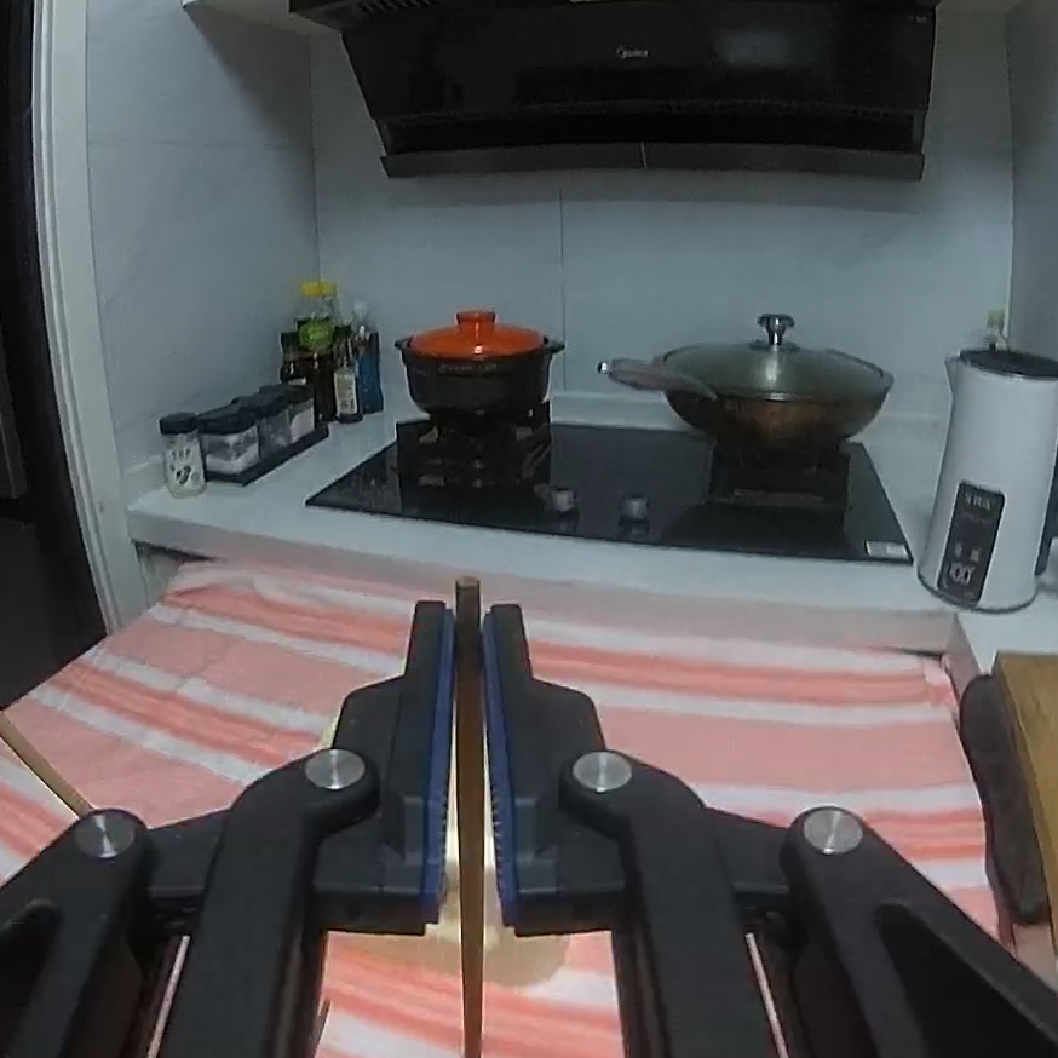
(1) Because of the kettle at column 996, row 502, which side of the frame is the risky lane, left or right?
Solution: right
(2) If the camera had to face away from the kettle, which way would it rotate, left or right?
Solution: left
